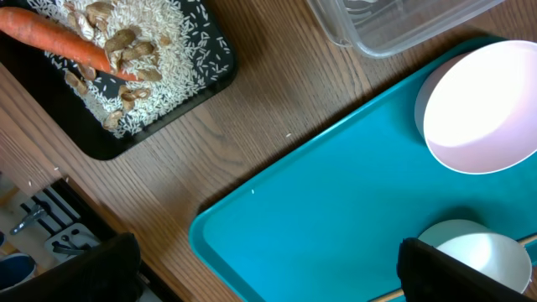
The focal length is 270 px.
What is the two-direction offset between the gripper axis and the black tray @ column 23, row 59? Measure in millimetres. 249 millimetres to the left; 37 millimetres up
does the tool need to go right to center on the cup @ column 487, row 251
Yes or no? yes
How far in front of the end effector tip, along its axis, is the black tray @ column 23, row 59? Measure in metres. 0.215 metres
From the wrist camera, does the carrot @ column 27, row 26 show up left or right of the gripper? left
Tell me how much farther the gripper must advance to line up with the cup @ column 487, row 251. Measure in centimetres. 18.6 centimetres
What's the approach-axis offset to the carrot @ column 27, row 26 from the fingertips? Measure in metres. 0.198 metres
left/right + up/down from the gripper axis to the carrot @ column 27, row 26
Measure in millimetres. 219 millimetres to the left; 67 millimetres up
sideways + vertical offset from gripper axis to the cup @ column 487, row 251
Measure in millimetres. 282 millimetres to the right; 196 millimetres down
